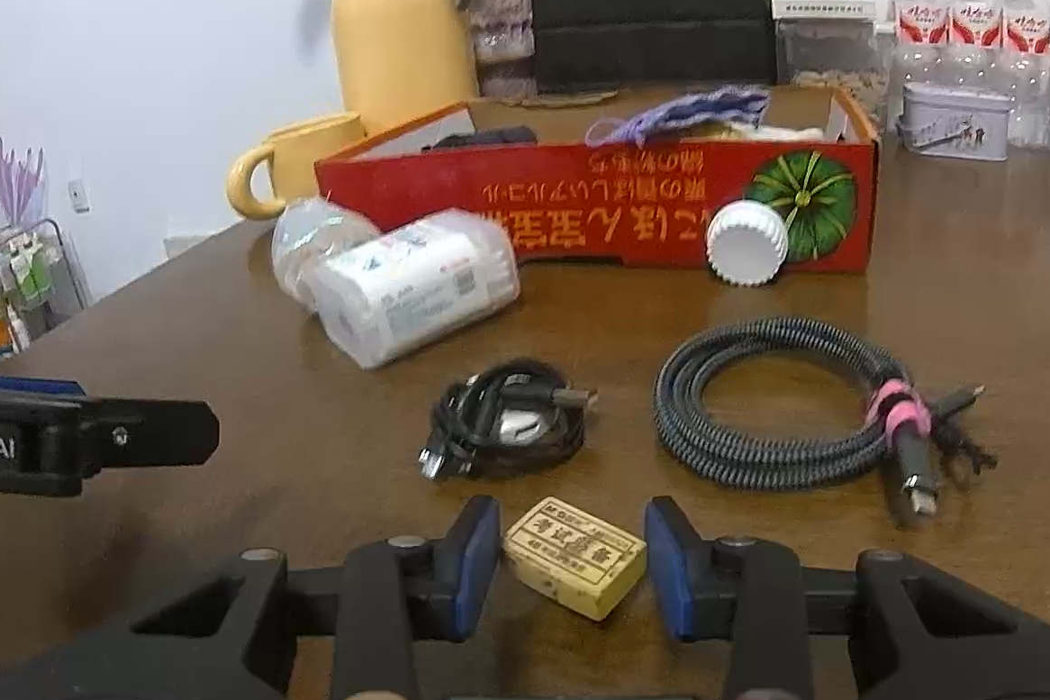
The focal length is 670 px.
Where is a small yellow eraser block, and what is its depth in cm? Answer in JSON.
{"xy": [574, 557], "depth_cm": 15.2}
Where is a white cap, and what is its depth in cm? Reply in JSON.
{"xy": [746, 241], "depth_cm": 31.4}
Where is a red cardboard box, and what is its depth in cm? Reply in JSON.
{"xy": [604, 204], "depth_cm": 34.9}
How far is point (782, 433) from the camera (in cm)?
22.1
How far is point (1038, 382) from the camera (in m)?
0.226
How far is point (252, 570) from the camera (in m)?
0.081
